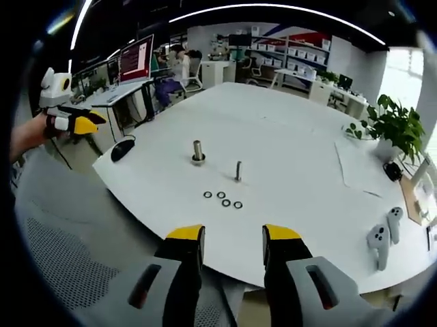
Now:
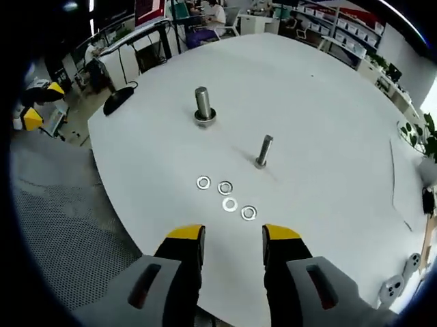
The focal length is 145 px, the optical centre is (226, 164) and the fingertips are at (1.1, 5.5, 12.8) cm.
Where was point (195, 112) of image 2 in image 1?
[192, 156]
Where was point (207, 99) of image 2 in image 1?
[200, 148]
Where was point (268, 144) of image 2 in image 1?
[239, 166]
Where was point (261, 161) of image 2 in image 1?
[237, 178]
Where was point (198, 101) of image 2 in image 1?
[195, 149]
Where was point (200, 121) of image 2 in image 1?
[196, 162]
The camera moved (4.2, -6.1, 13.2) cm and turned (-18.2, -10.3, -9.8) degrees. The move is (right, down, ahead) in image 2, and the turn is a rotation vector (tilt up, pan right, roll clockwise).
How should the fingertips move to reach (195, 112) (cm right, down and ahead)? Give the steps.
Match in image 1: (192, 156)
Lens distortion: small
Corrected for the turn = (192, 156) rotated by (18.2, 10.3, 9.8) degrees = (223, 104)
Parallax in x = 223 - 195 = 28 px
Pixels from centre = 223 - 226 = -3 px
Depth = (focal length * move right - pixels from centre * move ahead) / parallax = (145 * 4.2 - (-3) * 13.2) / 28 = (609 - (-39.6)) / 28 = 648.6 / 28 = 23.2 cm
Right of the camera ~ -5.3 cm
Down from the camera ~ -9.0 cm
Offset = (right, down, depth) - fingertips = (-5.3, -9.0, 23.2) - (1.1, 5.5, 12.8) = (-6.4, -14.5, 10.4) cm
Between the fingers? no
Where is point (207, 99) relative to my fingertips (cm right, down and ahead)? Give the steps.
Match in image 1: (200, 148)
Lens distortion: small
Corrected for the turn = (200, 148) rotated by (18.2, 10.3, 9.8) degrees = (233, 96)
Parallax in x = 233 - 207 = 26 px
Pixels from centre = 233 - 226 = 7 px
Depth = (focal length * move right - pixels from centre * move ahead) / parallax = (145 * 4.2 - 7 * 13.2) / 26 = (609 - 92.4) / 26 = 516.6 / 26 = 19.9 cm
Right of the camera ~ -2.9 cm
Down from the camera ~ -9.6 cm
Offset = (right, down, depth) - fingertips = (-2.9, -9.6, 19.9) - (1.1, 5.5, 12.8) = (-4.0, -15.1, 7.1) cm
Between the fingers? no
